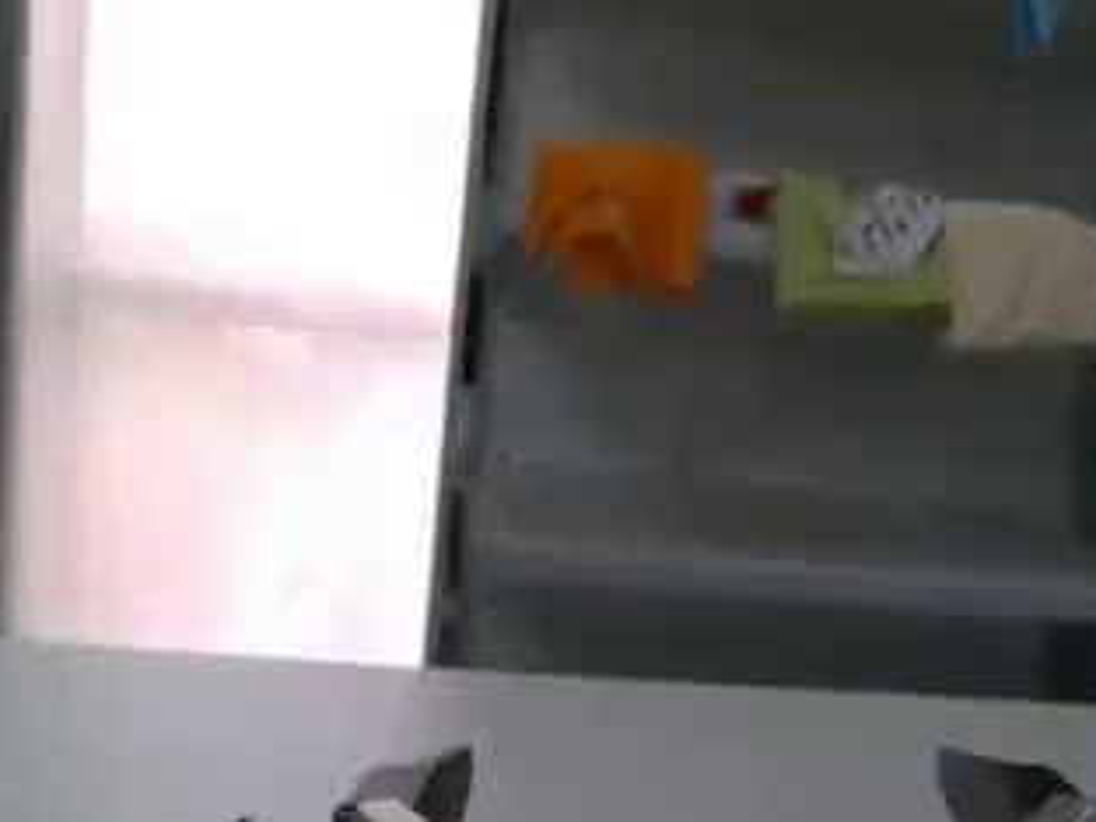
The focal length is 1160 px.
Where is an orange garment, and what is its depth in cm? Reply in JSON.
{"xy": [618, 201], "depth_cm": 114.5}
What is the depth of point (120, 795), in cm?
50.7
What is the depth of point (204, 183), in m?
1.684
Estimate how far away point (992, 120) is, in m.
1.628
